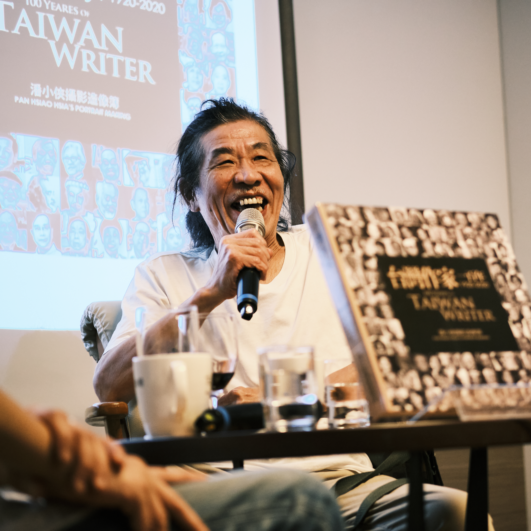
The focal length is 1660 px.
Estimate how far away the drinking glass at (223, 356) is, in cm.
232.0
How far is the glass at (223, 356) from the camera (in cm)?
232.0
